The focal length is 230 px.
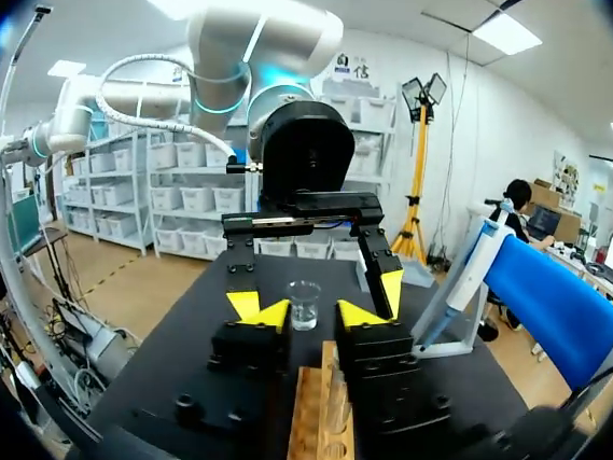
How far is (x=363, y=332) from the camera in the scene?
0.082 metres

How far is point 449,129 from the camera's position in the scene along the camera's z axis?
2.013 metres

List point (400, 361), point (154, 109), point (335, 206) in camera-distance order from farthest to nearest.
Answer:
1. point (154, 109)
2. point (335, 206)
3. point (400, 361)

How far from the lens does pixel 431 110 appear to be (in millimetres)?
1468

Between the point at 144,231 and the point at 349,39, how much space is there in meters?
3.159

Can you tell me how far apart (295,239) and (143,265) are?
5.421ft

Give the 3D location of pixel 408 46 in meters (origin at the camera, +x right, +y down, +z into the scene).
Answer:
(1.144, -2.066, 1.750)

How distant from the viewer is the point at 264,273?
2.091 feet

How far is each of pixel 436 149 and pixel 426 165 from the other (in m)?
0.238

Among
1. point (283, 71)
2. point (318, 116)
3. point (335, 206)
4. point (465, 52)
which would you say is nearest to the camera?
point (318, 116)

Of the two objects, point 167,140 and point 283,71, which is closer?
point 283,71

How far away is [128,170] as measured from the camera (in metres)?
1.859

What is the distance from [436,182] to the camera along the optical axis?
2205 mm

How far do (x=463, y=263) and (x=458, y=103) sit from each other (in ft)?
8.843

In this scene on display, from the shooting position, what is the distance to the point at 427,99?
4.465ft

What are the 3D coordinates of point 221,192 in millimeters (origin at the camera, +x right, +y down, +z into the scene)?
(-767, -333, 1929)

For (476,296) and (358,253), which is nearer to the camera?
(476,296)

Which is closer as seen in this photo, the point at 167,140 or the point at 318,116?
the point at 318,116

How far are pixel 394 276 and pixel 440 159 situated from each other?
8.392 ft

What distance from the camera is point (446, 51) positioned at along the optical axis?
1686mm

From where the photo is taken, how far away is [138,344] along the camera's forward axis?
1.017 meters

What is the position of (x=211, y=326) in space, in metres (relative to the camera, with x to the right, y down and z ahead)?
(-0.194, 0.199, 0.406)

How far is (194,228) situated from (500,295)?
239.0 centimetres
